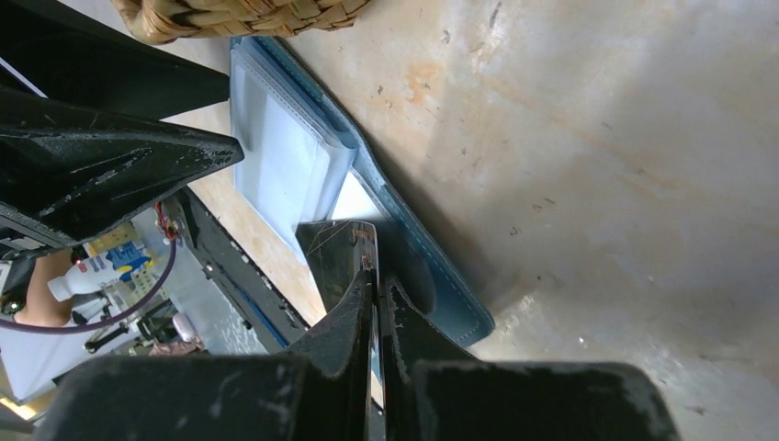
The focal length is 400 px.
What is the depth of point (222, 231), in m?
0.341
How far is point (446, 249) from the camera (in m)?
0.138
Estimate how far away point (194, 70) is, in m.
0.182
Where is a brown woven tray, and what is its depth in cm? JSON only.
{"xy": [161, 20], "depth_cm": 7.2}
